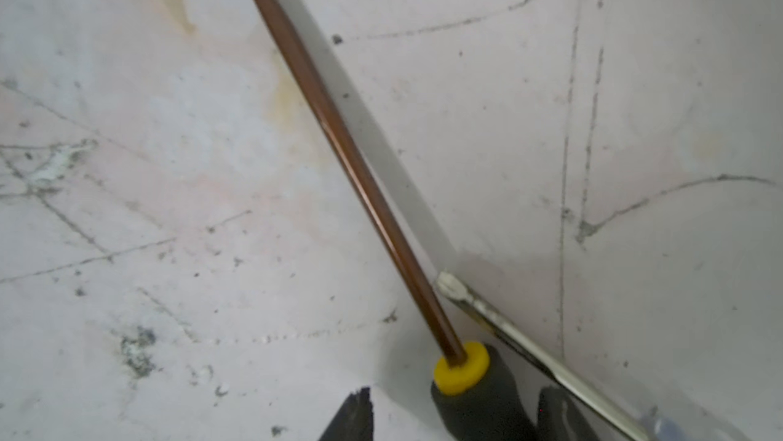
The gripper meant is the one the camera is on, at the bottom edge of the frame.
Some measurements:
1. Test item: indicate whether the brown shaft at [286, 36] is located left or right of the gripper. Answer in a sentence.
The brown shaft lies to the gripper's left.
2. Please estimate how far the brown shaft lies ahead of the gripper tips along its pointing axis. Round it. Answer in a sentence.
Measured along the approach axis, the fingertips are short of the brown shaft by 0.03 m.
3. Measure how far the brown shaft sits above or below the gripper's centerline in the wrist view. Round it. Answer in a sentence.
In end-effector coordinates, the vertical delta from the gripper's pointing axis to the brown shaft is 0.07 m up.
